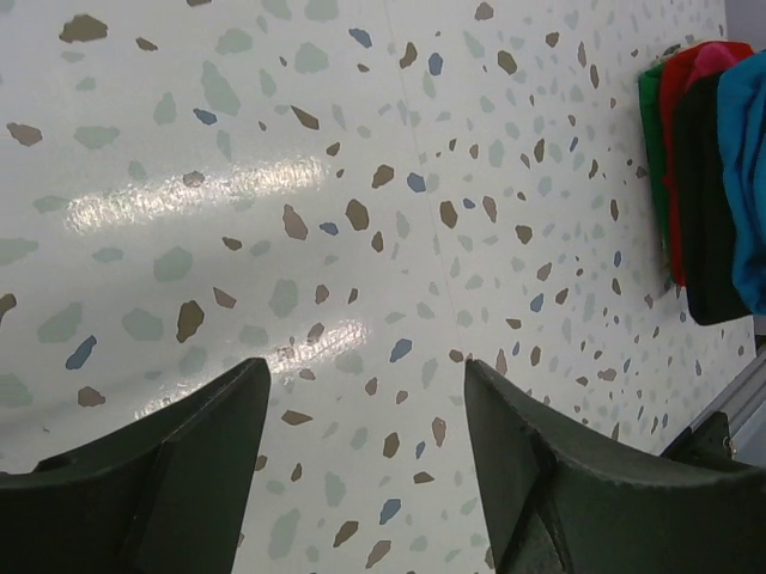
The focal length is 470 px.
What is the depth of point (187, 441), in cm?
8.6
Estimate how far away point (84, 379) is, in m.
0.202
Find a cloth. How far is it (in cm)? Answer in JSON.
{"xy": [709, 233], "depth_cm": 39.9}
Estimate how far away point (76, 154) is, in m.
0.198
